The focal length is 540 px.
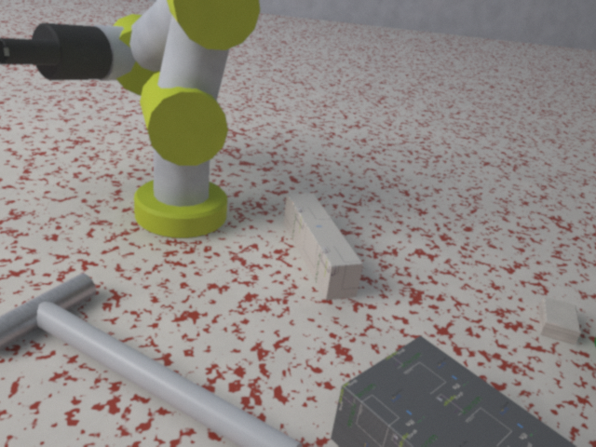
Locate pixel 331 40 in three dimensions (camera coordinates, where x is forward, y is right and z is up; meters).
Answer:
(2.031, 0.127, 0.694)

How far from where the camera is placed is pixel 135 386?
0.479 m

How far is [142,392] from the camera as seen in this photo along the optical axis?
47.3cm

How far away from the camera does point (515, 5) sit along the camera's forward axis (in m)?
2.576

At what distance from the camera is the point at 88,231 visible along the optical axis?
68.7cm

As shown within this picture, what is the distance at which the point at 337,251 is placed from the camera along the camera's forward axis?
2.030 ft

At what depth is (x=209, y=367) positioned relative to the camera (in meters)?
0.507

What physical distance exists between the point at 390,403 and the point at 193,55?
0.428 meters

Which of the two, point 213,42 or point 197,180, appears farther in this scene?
point 197,180

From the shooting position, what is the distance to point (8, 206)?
2.358 feet

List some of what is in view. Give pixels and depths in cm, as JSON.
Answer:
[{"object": "block", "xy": [559, 320], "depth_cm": 59.4}, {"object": "hammer", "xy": [125, 362], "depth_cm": 47.1}, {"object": "box", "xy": [322, 247], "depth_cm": 62.4}]

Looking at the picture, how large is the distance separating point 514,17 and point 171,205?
2485 mm

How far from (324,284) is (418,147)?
0.584 m

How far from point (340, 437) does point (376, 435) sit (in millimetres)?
46

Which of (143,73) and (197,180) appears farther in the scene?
(143,73)

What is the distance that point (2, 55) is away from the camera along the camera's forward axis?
1.969 feet

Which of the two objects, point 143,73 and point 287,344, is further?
point 143,73

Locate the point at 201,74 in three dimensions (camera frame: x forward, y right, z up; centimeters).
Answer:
(62.1, -11.0, 17.1)
